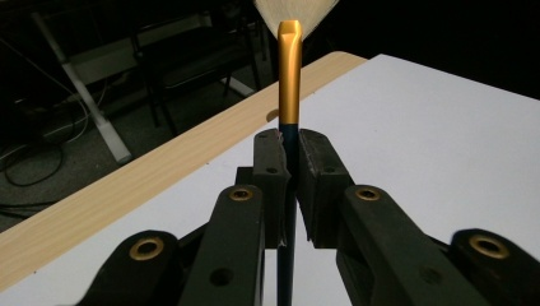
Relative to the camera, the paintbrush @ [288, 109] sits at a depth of 4 in.
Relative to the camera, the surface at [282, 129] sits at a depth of 4 in.
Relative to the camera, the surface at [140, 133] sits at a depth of 56 in.
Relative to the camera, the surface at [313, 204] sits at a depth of 3 in.
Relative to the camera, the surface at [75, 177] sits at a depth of 48 in.
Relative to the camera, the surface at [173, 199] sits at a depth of 12 in.
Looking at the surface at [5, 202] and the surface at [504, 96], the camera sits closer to the surface at [504, 96].
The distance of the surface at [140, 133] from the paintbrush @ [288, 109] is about 59 in.
